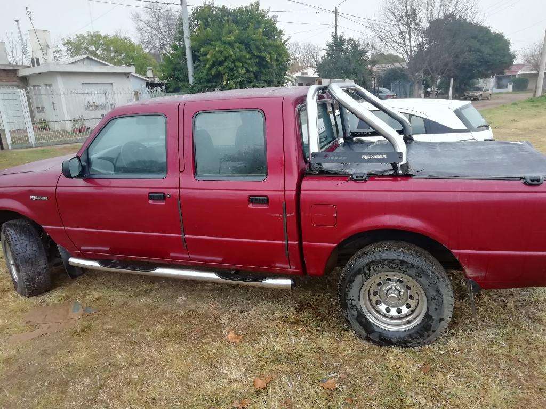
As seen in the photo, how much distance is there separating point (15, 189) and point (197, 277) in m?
2.09

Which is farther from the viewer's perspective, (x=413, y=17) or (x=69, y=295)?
(x=413, y=17)

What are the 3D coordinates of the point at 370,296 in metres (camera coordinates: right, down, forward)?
(0.75, 0.71, 3.21)

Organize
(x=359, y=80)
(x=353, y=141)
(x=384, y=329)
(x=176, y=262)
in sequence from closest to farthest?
(x=384, y=329) < (x=176, y=262) < (x=353, y=141) < (x=359, y=80)

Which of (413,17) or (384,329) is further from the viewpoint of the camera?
(413,17)

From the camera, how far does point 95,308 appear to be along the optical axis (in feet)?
13.3

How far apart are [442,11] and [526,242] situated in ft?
108

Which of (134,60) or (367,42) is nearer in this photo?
(367,42)

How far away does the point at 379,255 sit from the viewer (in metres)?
3.04

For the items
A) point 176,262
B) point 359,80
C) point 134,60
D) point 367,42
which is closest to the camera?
point 176,262

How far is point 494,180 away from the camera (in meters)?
2.72

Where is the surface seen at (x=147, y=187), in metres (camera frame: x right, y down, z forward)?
(-1.06, -0.14, 3.54)

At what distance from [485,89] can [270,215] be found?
51.6m

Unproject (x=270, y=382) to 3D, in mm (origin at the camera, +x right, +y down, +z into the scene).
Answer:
(-17, 1230, 2881)

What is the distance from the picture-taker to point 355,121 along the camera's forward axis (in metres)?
7.35

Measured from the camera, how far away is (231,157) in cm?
337

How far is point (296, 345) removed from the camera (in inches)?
128

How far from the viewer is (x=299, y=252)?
3248mm

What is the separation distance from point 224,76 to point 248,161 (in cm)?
1810

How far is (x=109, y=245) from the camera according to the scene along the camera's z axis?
3.91m

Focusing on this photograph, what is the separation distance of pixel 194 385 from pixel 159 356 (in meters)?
0.49

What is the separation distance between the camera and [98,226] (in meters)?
3.84

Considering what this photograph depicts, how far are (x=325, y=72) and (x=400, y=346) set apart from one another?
2794 centimetres
